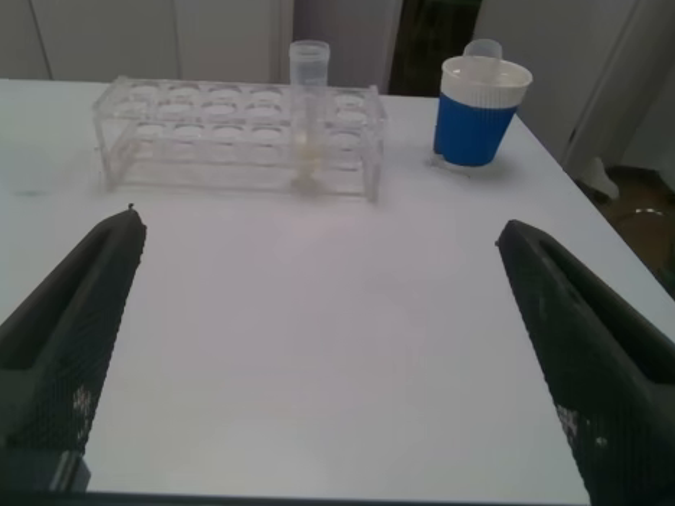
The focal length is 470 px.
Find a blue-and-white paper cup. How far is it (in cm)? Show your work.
Position in the image: (485, 81)
Edges: (476, 166), (489, 58)
Span in pixels = √((489 - 476)² + (166 - 58)²) = 109 px
Real span ≈ 9.6 cm
Depth = focal length × real span / span in pixels = 470 × 9.6 / 109 = 41.4 cm
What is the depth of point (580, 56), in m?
1.397
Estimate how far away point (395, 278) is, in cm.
33.8
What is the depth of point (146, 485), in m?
0.225
